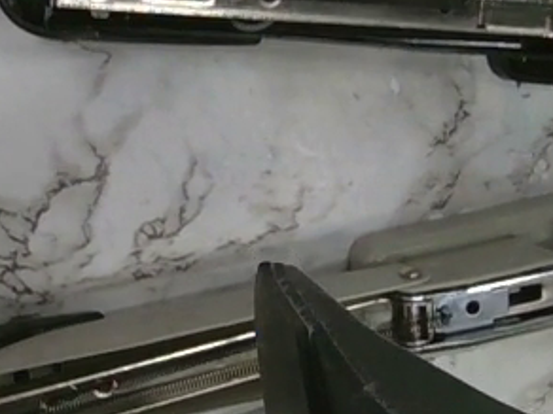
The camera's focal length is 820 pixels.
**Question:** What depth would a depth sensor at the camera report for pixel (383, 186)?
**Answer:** 236 mm

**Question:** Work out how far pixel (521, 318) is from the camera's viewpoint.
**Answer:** 231 mm

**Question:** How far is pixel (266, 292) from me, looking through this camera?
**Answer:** 138 mm

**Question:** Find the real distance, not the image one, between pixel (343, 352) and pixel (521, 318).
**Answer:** 141 mm

